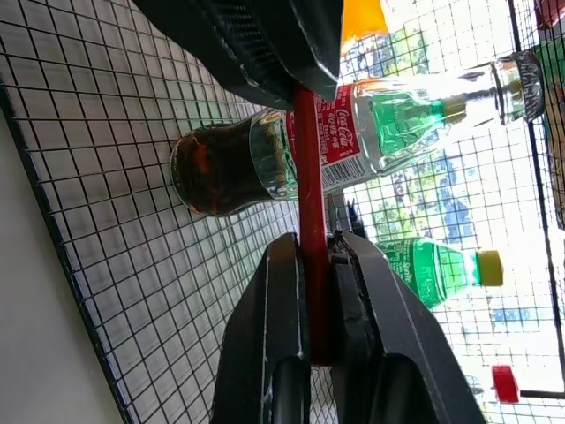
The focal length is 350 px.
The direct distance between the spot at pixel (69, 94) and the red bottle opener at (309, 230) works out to 12.9 cm.
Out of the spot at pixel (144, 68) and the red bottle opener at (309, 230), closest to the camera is the red bottle opener at (309, 230).
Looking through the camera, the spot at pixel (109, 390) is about 14.2 cm away.
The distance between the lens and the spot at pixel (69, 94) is 14.7 cm.
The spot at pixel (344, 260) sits 7.9 cm from the camera.
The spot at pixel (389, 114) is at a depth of 15.6 cm.
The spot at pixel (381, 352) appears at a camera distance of 5.7 cm.
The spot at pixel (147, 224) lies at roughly 17.7 cm from the camera.
